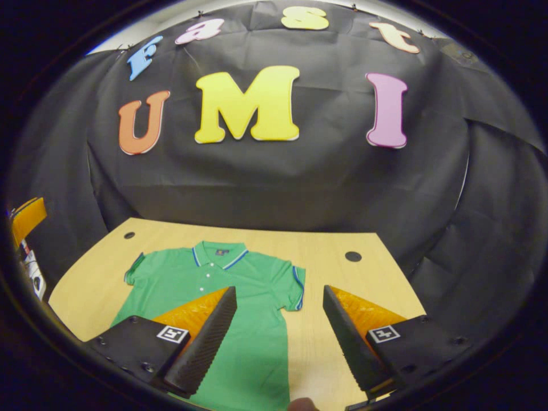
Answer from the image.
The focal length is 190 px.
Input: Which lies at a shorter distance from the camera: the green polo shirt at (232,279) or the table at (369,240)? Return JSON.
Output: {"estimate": "green polo shirt"}
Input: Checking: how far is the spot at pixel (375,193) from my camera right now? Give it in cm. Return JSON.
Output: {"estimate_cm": 55.3}
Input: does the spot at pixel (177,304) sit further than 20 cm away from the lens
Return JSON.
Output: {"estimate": true}
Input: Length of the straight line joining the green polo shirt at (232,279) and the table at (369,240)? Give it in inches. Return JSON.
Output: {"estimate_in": 19.2}
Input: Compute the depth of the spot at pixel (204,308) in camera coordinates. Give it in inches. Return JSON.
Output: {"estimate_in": 3.9}
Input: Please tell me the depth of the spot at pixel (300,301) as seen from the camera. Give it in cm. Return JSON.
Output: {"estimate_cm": 35.3}
